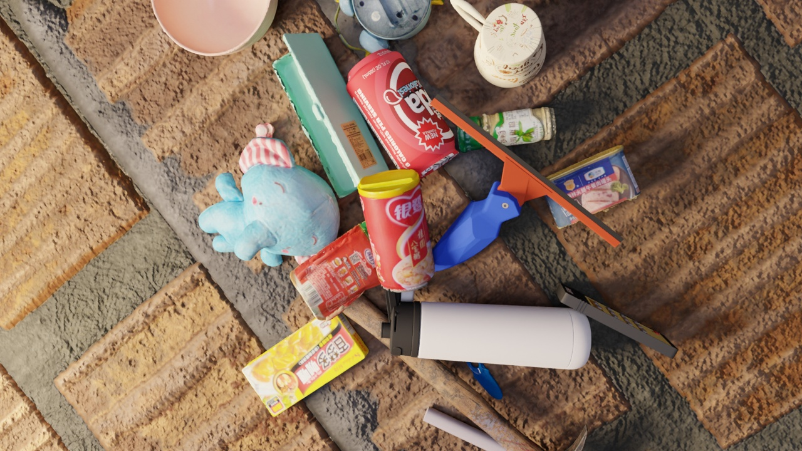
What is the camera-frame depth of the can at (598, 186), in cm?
64.0
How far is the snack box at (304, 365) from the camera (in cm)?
73.4
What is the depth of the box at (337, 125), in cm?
66.3
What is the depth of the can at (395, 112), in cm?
65.6
